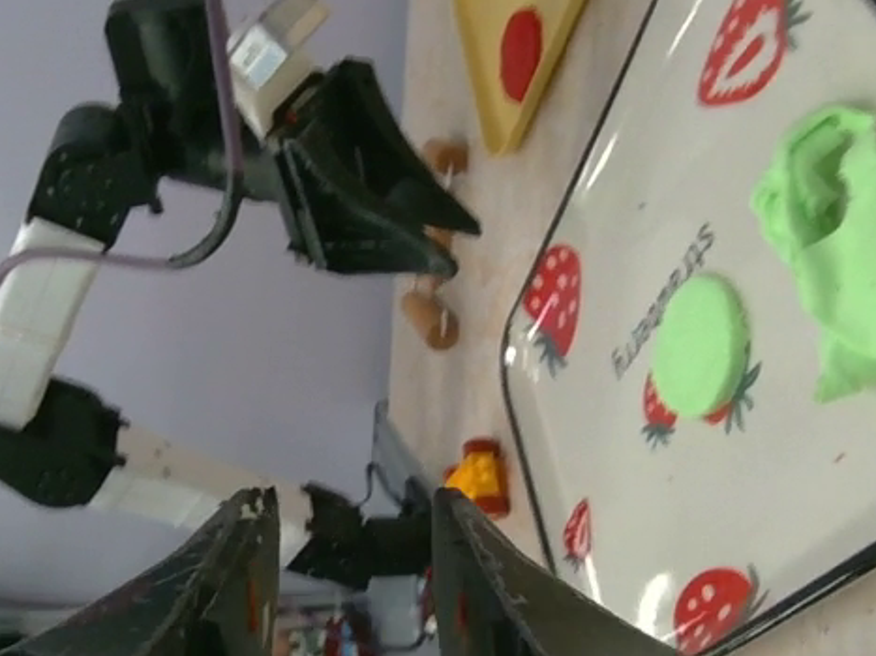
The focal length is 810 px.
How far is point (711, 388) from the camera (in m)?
0.352
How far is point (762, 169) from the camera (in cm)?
32.5
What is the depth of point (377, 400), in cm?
110.2
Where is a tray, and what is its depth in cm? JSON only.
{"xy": [711, 518], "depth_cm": 36.3}
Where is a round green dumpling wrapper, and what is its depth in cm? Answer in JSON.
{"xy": [706, 334], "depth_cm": 35.6}
